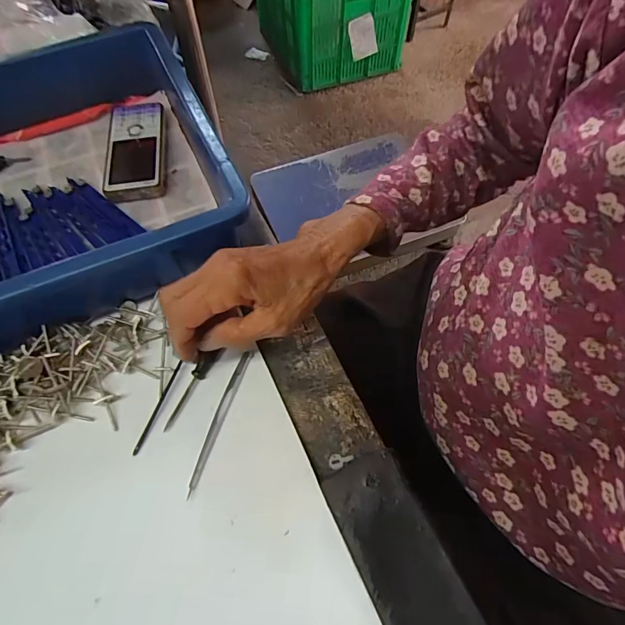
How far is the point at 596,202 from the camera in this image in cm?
16.0

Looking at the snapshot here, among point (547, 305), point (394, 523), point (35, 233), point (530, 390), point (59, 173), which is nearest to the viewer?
point (547, 305)

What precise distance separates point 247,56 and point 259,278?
206.5 centimetres

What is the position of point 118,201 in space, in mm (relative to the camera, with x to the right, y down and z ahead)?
(-186, -107, 384)

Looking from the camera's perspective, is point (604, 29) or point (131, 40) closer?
point (604, 29)

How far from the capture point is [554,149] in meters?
0.174

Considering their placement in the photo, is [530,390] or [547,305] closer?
[547,305]

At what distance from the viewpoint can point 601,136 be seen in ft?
0.504

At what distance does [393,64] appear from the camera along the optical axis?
5.721 ft

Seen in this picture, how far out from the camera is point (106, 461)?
284 millimetres

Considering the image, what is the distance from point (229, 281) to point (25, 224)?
0.266 meters

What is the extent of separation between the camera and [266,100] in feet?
5.518

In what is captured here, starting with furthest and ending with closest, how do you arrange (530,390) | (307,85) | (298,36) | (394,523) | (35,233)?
(307,85) > (298,36) > (35,233) > (394,523) > (530,390)

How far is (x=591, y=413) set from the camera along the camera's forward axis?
203 mm

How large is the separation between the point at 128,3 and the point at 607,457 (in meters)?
0.754

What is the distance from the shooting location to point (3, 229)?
36.2 cm

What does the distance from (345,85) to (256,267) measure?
69.19 inches

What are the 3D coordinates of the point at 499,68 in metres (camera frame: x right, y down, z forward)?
(0.111, -0.145, 0.237)

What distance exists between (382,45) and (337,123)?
1.376 feet

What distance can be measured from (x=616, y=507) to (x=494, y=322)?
11.0 centimetres

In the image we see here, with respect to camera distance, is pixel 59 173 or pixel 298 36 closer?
pixel 59 173

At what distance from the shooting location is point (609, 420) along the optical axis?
0.200m

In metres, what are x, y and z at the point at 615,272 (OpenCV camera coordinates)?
(0.128, -0.017, 0.169)
